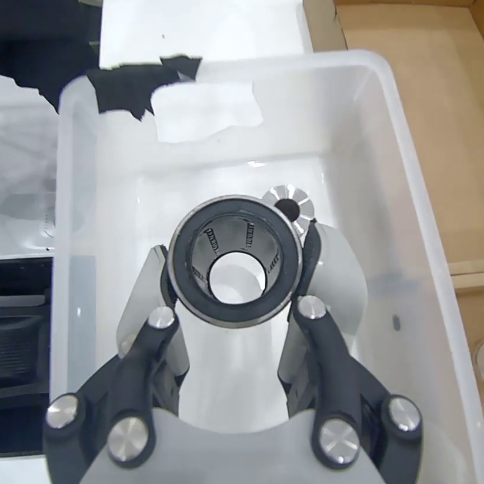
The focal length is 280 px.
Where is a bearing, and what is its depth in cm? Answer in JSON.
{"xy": [194, 300], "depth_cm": 10.2}
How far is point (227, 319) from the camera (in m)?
0.101
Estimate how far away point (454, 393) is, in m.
0.125
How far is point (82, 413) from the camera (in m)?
0.066
